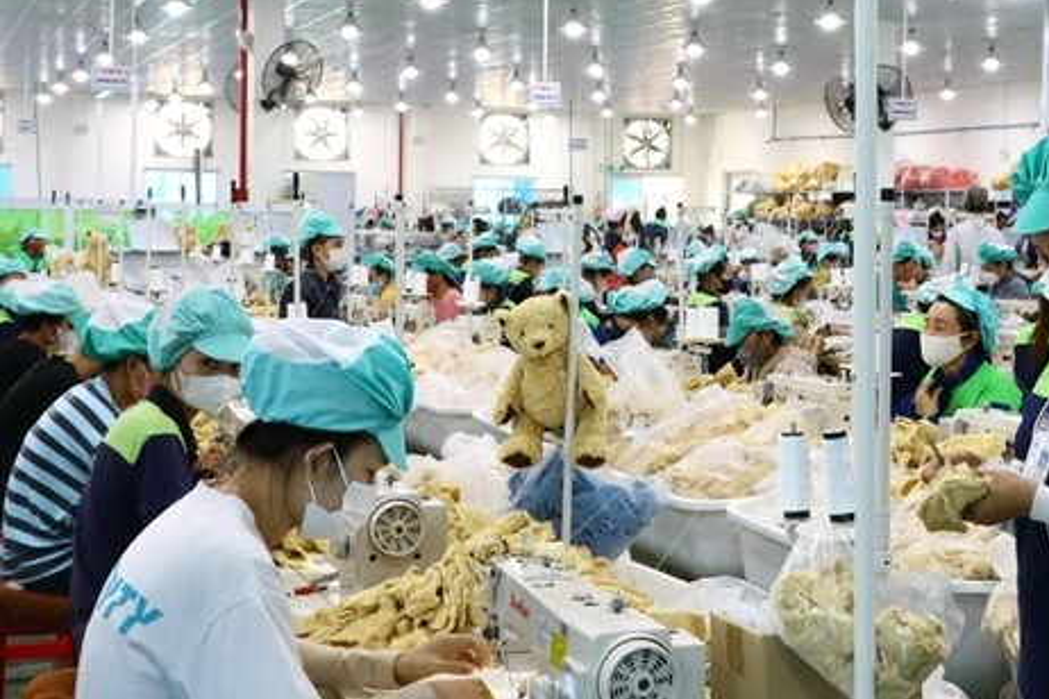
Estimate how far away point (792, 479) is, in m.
2.172
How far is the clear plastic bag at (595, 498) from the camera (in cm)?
384.2
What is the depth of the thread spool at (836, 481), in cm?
203.5
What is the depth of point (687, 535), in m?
4.555
